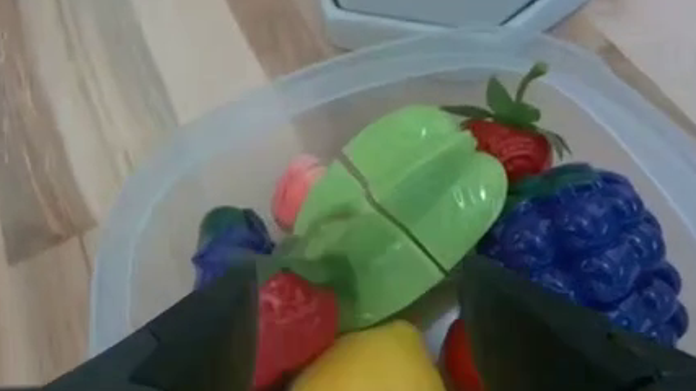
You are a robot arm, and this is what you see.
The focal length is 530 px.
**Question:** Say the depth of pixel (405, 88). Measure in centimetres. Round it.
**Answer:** 18 centimetres.

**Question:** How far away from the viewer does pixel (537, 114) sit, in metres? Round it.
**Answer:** 0.17 metres from the camera.

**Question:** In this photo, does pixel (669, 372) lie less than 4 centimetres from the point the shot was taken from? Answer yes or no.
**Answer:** No.

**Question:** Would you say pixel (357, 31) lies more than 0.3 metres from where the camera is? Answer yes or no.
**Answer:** No.

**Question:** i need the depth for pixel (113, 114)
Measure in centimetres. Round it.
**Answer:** 24 centimetres, roughly.

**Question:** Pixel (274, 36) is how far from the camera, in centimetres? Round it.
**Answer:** I'd estimate 25 centimetres.

